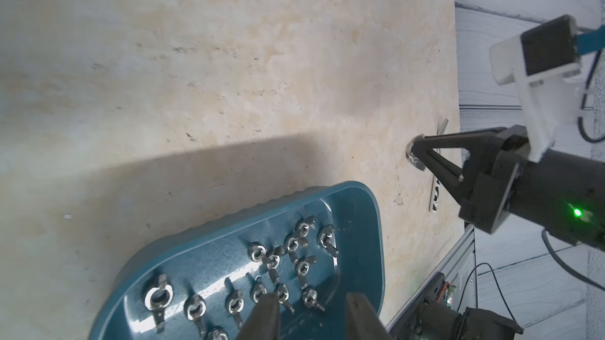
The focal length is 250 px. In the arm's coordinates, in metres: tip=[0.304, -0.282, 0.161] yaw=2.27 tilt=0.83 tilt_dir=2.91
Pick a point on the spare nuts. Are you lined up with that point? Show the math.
Spare nuts: pixel (271, 260)
Where the gripper would land, going straight down: (188, 221)
Error right in the picture ≈ 0.078 m
Error up in the picture ≈ -0.049 m
Picture right, in the arm's axes = (cos(yaw), sin(yaw)) = (cos(2.27), sin(2.27)) = (-0.644, 0.765)
Picture up, in the arm's axes = (-sin(yaw), cos(yaw)) = (-0.765, -0.644)
Move = error right × picture right + error up × picture up = 0.078 × (-0.644, 0.765) + (-0.049) × (-0.765, -0.644) = (-0.013, 0.091) m
Target = tip + move = (0.304, -0.282) + (-0.013, 0.091) = (0.291, -0.191) m
Distance to move = √((-0.013)² + 0.091²) = 0.092 m
Lined up (within 0.02 m)? 0.092 ≥ 0.02, so no
